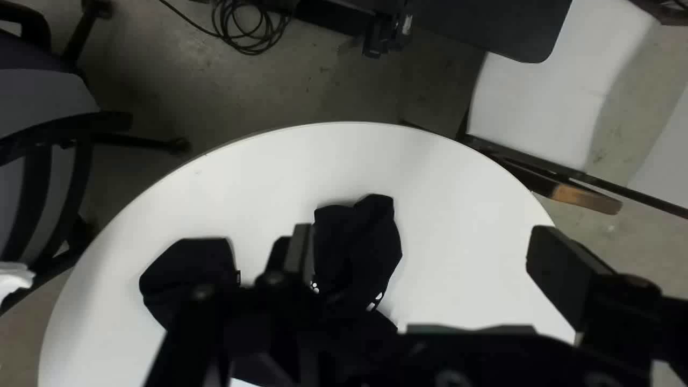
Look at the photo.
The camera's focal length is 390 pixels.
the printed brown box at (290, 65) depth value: Not in this picture.
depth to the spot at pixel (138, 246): 567 mm.
